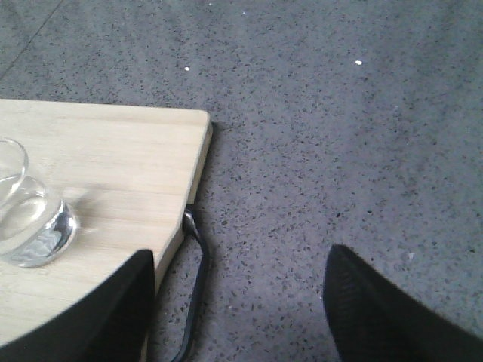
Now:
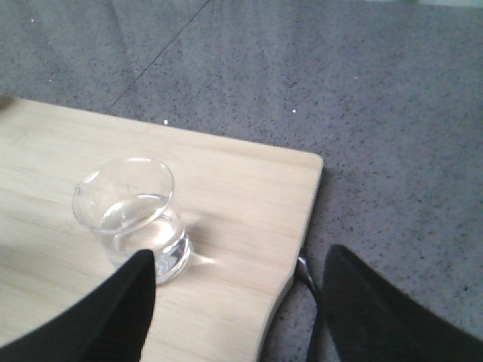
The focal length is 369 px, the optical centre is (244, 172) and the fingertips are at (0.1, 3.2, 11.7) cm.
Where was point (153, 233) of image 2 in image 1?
[31, 212]
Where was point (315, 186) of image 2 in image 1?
[201, 142]
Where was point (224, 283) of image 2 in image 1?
[111, 250]
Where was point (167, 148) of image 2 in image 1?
[50, 125]
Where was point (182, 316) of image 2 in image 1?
[69, 288]
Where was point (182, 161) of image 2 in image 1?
[66, 136]
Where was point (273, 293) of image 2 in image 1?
[158, 251]
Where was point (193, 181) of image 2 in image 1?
[78, 155]
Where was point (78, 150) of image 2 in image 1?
out of view
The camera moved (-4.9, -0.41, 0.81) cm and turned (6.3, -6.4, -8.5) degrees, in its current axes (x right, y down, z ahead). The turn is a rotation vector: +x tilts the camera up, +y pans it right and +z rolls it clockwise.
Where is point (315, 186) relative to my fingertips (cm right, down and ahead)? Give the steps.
In image 1: (201, 142)
Lens distortion: small
Without the rotation = (201, 142) rotated by (-6.3, 6.4, 8.5) degrees = (244, 180)
Disparity in x = 244 − 315 = -71 px
Pixels from centre = 244 − 244 = 0 px
Depth = (focal length × move right − pixels from centre × move ahead) / disparity = (369 × (-4.9) − 0 × 0.81) / (-71) = (-1808.1 − 0) / (-71) = -1808.1 / (-71) = 25.5 cm
Right of the camera = (x − centre x) × depth / focal length = (315 − 244) × 25.5 / 369 = 4.9 cm
Down from the camera = (y − centre y) × depth / focal length = (186 − 172) × 25.5 / 369 = 1.0 cm
From the fingertips = (right, down, depth) − fingertips = (4.9, 1.0, 25.5) − (0.1, 3.2, 11.7) = (4.8, -2.2, 13.8) cm
Between the fingers? no
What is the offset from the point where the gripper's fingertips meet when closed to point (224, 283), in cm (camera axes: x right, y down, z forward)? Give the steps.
In image 1: (111, 250)
Lens distortion: small
Without the rotation = (111, 250) rotated by (-6.3, 6.4, 8.5) degrees = (140, 272)
Disparity in x = 140 − 224 = -84 px
Pixels from centre = 140 − 244 = -104 px
Depth = (focal length × move right − pixels from centre × move ahead) / disparity = (369 × (-4.9) − (-104) × 0.81) / (-84) = (-1808.1 − (-84.24)) / (-84) = -1723.86 / (-84) = 20.5 cm
Right of the camera = (x − centre x) × depth / focal length = (224 − 244) × 20.5 / 369 = -1.1 cm
Down from the camera = (y − centre y) × depth / focal length = (283 − 172) × 20.5 / 369 = 6.2 cm
From the fingertips = (right, down, depth) − fingertips = (-1.1, 6.2, 20.5) − (0.1, 3.2, 11.7) = (-1.2, 3.0, 8.8) cm
Between the fingers? no
